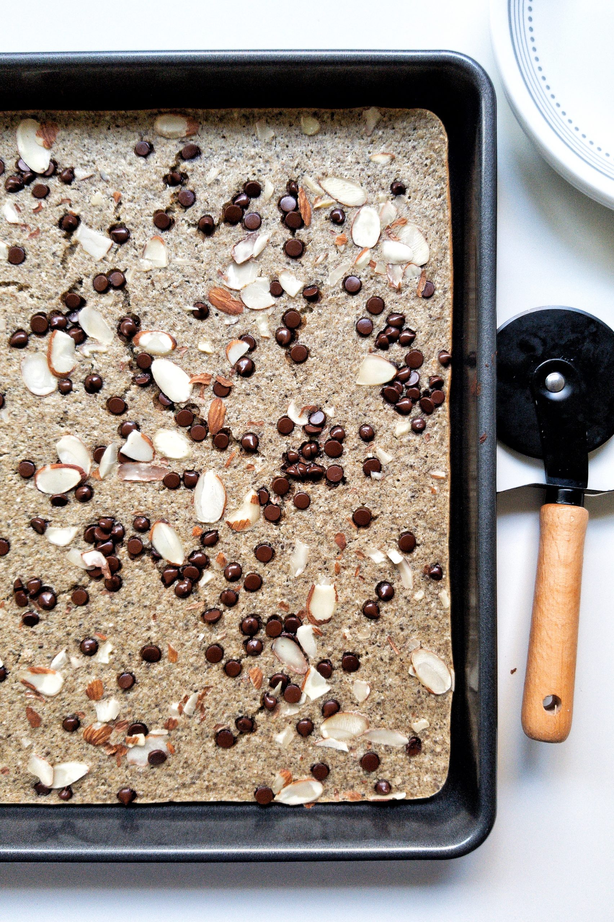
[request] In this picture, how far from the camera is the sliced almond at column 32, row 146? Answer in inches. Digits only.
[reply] 11.6
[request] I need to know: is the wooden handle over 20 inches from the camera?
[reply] no
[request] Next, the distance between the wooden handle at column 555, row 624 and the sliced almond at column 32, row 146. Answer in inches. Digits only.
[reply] 10.8
